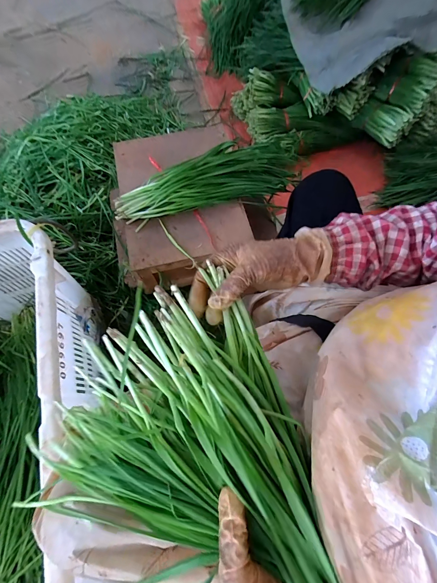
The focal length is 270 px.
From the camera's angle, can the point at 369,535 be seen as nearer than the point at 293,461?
Yes

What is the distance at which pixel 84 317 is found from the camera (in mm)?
544

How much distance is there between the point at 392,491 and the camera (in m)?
0.146

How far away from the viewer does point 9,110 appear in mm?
1100

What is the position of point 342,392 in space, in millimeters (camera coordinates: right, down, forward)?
(94, 76, 200)

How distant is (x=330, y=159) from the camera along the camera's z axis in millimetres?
937

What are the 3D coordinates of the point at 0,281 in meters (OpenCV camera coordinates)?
(-0.471, -0.021, 0.573)

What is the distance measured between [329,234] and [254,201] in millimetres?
348

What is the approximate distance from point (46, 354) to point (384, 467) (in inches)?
16.10

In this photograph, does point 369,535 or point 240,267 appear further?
point 240,267

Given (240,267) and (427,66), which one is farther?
(427,66)

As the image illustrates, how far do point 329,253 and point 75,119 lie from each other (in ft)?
2.929

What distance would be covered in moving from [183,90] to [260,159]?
0.746 metres

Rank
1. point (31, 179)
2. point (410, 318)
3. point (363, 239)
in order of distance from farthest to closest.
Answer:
point (31, 179) > point (363, 239) > point (410, 318)

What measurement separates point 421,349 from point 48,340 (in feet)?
1.445

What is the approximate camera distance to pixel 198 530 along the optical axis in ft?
0.707

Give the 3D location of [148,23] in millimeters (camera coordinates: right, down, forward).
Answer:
(-344, -1324, 1311)

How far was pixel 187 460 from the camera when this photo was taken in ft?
0.772

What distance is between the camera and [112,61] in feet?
3.806

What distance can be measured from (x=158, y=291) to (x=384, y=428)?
223 mm

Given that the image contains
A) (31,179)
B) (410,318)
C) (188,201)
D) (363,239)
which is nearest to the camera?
(410,318)

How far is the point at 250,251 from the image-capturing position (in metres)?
0.275

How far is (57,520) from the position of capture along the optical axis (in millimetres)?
249
